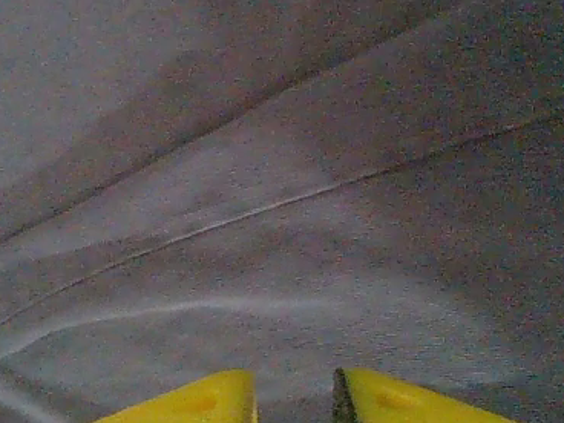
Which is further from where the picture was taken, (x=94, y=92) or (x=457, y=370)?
(x=94, y=92)

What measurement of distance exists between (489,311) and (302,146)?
0.199ft

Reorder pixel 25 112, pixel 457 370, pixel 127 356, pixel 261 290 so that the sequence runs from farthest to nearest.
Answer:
pixel 127 356, pixel 25 112, pixel 261 290, pixel 457 370

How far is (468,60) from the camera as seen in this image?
0.403 feet

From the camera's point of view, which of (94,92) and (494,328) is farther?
(94,92)

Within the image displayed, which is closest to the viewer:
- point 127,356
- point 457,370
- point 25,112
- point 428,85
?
point 428,85

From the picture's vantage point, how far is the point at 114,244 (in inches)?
8.30

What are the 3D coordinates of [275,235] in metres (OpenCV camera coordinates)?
(-0.002, 0.006, 0.170)

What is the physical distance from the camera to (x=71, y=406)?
27.3 centimetres

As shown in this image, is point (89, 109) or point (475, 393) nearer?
point (475, 393)

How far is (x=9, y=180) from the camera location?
0.230 m

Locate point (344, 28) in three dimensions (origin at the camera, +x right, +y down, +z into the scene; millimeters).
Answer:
(14, -42, 135)

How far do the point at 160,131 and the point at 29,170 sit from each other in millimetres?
72

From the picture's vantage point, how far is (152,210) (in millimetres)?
194

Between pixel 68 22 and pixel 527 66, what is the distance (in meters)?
0.134

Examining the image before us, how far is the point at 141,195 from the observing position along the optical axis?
0.194 m

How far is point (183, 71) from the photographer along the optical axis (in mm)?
164

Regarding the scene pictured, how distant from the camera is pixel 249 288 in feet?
0.605

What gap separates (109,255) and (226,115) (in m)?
0.081

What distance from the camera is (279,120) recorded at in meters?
0.154

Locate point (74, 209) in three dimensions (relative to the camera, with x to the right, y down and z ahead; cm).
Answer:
(-7.4, -0.1, 21.6)

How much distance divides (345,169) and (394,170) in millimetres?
13
